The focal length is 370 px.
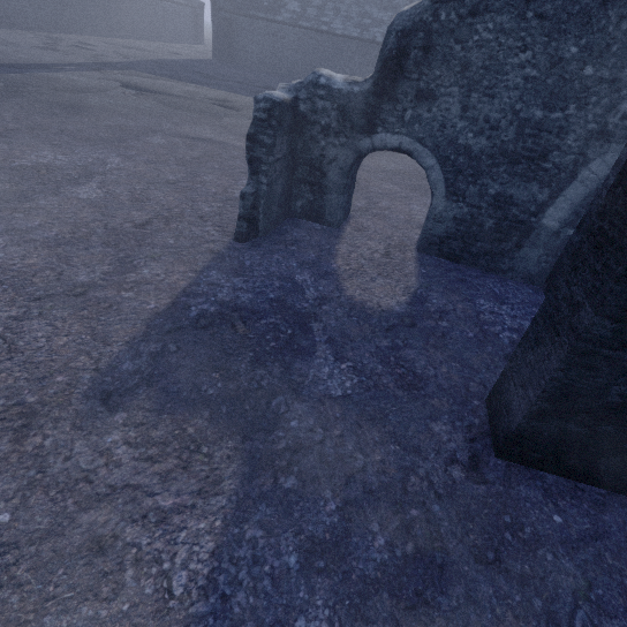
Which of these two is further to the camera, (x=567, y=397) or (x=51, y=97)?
(x=51, y=97)

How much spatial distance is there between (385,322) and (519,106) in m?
3.03

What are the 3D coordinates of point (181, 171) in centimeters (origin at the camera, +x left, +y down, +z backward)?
(237, -258, -686)

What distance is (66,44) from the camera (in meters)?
19.5

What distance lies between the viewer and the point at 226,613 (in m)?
1.80

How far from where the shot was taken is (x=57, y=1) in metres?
23.3

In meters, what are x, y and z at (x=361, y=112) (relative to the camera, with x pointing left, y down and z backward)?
(-0.64, -2.63, -4.84)

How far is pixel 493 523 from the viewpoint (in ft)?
7.61

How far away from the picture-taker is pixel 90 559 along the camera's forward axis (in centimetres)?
192

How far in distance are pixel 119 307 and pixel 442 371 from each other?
3.10 m

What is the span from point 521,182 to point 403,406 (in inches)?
138

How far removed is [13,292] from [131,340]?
4.28 ft

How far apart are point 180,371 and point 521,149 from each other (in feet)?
15.3

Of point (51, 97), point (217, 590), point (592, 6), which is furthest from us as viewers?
point (51, 97)

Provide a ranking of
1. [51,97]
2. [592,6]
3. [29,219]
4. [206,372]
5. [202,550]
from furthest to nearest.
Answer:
1. [51,97]
2. [29,219]
3. [592,6]
4. [206,372]
5. [202,550]

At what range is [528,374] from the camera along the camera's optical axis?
2.54 m

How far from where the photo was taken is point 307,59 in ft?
82.1

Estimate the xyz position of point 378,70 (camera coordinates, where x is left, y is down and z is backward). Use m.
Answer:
(-0.82, -3.00, -4.59)

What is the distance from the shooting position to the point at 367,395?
307 centimetres

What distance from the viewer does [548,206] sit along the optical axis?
4678 millimetres

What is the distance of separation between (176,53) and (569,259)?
30.7 meters

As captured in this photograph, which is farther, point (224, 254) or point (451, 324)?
point (224, 254)

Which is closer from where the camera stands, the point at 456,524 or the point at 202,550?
the point at 202,550
